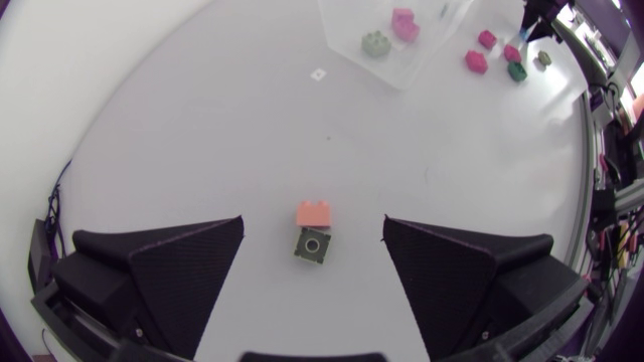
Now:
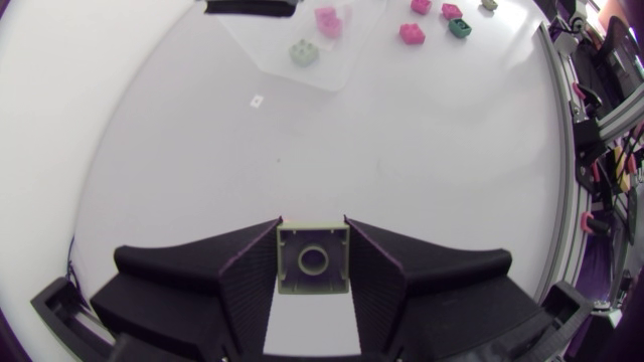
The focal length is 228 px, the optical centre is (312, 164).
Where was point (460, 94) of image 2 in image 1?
[507, 129]
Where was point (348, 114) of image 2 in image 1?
[407, 114]
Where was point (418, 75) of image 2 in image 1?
[474, 101]
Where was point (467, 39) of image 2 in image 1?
[520, 84]
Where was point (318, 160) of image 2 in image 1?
[369, 148]
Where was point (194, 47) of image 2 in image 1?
[261, 8]
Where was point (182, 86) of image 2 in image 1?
[240, 39]
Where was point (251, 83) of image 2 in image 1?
[315, 56]
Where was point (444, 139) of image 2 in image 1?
[486, 165]
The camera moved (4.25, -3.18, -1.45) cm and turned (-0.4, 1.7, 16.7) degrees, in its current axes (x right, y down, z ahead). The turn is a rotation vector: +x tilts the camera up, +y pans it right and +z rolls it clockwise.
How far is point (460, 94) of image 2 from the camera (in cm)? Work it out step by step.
Match in image 1: (507, 129)
Lens distortion: too large to triangulate
Estimated depth: about 26.8 cm
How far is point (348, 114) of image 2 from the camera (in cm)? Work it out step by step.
Match in image 1: (407, 114)
Lens distortion: too large to triangulate
Estimated depth: about 28.2 cm
